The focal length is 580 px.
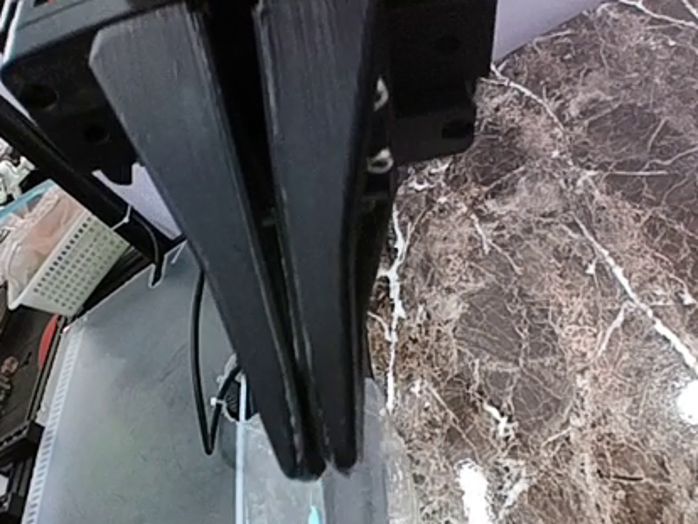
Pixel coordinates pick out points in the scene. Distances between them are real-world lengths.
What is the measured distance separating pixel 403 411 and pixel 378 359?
5.3 cm

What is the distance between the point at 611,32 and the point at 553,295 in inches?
11.89

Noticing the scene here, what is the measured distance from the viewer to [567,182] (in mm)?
418

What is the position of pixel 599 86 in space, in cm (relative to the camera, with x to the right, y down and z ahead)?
(21.9, -15.5, 46.0)

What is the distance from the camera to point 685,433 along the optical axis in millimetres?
259

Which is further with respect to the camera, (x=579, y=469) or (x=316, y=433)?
(x=579, y=469)

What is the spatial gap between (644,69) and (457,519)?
0.39 m

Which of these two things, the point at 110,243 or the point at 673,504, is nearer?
the point at 673,504

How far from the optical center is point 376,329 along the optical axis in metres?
0.44

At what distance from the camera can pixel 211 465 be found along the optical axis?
45.0 centimetres

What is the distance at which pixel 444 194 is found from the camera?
1.620ft

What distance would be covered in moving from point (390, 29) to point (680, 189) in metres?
0.32

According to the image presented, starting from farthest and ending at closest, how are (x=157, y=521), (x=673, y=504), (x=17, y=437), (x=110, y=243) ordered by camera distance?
(x=110, y=243) → (x=17, y=437) → (x=157, y=521) → (x=673, y=504)

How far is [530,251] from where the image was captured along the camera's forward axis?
398 mm

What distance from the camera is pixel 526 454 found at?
1.012 ft

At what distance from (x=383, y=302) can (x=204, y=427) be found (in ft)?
0.62

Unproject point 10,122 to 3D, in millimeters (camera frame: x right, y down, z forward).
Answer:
(-398, -174, 593)

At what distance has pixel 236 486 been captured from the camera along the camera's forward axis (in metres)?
0.42

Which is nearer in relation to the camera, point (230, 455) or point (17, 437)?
point (230, 455)

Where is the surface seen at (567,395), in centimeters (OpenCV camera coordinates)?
(12.8, 7.6, 31.5)

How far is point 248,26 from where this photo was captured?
3.84 inches

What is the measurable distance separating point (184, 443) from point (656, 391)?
39.0 centimetres

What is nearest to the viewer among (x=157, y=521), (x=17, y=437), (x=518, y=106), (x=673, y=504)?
(x=673, y=504)
